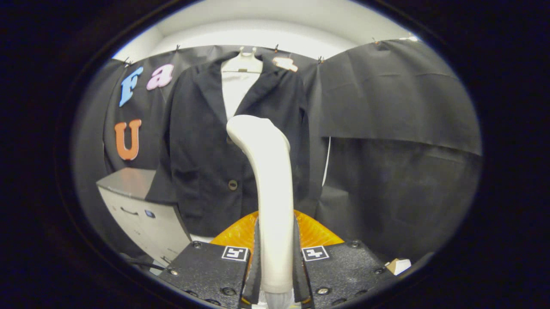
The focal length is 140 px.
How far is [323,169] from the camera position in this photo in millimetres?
986

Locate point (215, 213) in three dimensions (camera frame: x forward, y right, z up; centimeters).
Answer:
(30.3, -16.6, -17.1)

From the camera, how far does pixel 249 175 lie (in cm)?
33.0

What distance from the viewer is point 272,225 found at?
94mm

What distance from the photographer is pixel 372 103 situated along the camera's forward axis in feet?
1.68

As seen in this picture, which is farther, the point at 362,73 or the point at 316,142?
the point at 316,142

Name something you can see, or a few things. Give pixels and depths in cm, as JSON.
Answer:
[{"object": "dark jacket", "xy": [202, 163], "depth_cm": 29.2}]

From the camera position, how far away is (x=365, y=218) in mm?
614

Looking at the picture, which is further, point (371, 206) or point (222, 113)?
point (371, 206)

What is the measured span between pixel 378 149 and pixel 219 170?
70.1 cm

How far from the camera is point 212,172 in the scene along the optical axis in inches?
11.89

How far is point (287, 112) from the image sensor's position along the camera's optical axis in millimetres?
364

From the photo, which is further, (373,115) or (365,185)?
(365,185)

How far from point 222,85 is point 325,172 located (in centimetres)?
93.6

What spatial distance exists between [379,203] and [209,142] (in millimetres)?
810

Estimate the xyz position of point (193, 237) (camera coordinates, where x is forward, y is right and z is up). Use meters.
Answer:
(0.288, -0.262, -0.286)

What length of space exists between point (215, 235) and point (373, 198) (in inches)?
29.83

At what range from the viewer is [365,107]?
0.56 m
